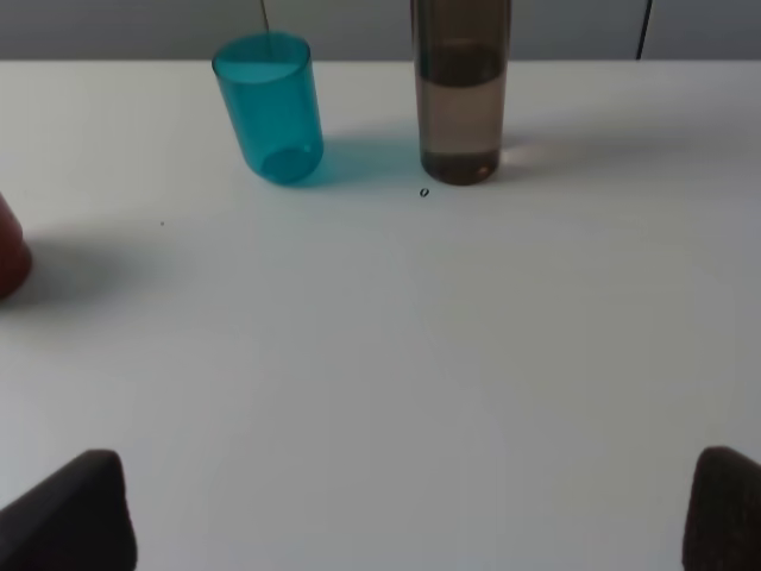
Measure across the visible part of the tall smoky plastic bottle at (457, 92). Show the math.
Physical size ≈ 5.9 cm
Edges: (416, 92), (504, 92)
Apparent size = 504 − 416 = 88 px
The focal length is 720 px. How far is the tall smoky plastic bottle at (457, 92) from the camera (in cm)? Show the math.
Depth = focal length × physical size / apparent size = 720 × 5.9 / 88 = 48.3 cm
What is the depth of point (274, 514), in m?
0.37
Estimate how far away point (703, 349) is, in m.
0.42
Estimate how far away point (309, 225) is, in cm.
52.3
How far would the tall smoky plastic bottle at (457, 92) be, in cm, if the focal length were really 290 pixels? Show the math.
Depth = focal length × physical size / apparent size = 290 × 5.9 / 88 = 19.4 cm
